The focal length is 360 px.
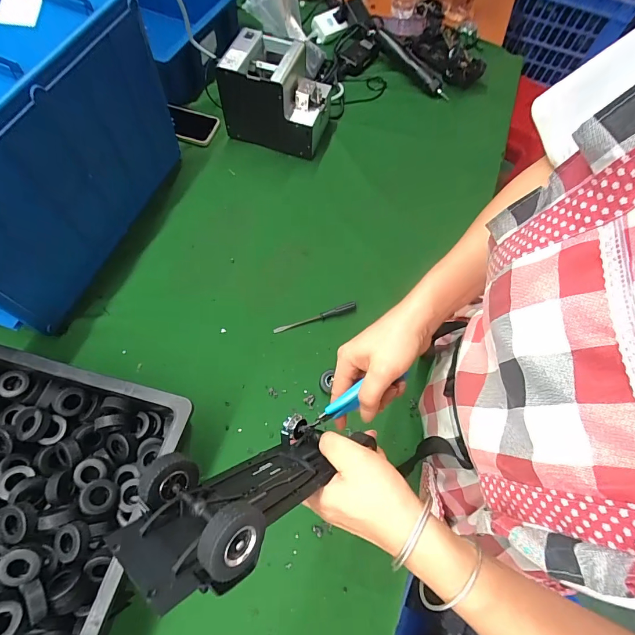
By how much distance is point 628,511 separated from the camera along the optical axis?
6.60 inches

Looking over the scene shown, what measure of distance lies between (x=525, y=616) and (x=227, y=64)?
2.625ft

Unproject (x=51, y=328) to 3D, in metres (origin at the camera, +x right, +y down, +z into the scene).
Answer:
(-0.393, 0.016, 0.534)

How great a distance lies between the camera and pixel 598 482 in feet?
0.57

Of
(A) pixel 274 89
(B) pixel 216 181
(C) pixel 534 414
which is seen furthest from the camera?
(B) pixel 216 181

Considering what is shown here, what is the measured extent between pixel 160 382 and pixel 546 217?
517 millimetres

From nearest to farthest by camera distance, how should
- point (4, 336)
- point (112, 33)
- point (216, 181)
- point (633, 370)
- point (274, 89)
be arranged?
point (633, 370) → point (112, 33) → point (4, 336) → point (274, 89) → point (216, 181)

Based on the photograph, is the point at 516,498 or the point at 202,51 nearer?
the point at 516,498

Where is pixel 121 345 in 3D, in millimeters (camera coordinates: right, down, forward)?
(-302, 43, 556)

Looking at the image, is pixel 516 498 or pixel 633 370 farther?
pixel 516 498

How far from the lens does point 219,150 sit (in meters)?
0.75

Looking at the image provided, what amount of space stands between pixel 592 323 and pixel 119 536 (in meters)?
0.30

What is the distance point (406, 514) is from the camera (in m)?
0.25

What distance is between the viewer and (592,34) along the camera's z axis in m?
1.33

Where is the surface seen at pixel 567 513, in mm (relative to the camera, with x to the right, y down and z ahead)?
(133, 104, 191)

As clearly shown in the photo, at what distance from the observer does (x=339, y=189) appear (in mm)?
828

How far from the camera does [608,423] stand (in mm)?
176

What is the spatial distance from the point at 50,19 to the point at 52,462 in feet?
1.75

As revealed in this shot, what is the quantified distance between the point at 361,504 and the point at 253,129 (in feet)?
2.27

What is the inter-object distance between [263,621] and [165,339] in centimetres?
40.0

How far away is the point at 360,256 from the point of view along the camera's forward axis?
0.93 m

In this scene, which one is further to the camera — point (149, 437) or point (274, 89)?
point (274, 89)

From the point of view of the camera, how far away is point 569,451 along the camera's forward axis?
0.618ft
